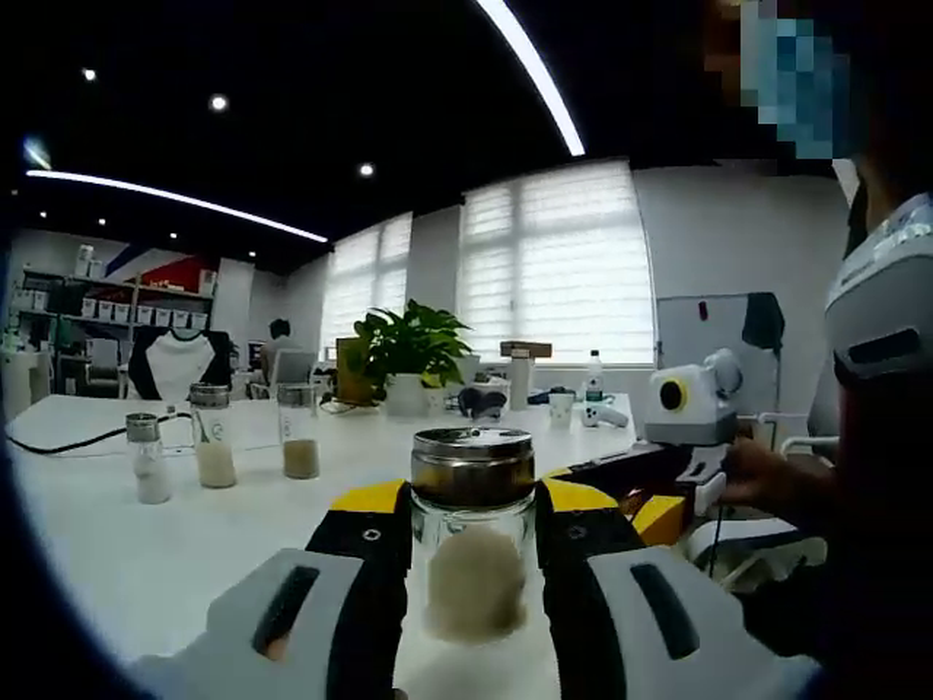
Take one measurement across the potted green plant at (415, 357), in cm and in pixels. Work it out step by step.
True span: about 33.7 cm
Endpoints: (406, 307), (426, 410)
Apparent span = sqrt((426 - 406)^2 + (410 - 307)^2) = 105 px
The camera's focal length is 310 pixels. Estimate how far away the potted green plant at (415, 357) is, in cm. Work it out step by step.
Distance = focal length * true span / apparent span = 310 * 33.7 / 105 = 99.5 cm
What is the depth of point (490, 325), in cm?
266.0
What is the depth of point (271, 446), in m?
0.437
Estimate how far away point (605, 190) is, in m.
2.183
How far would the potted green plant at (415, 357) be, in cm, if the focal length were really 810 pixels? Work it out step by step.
Distance = focal length * true span / apparent span = 810 * 33.7 / 105 = 260.0 cm
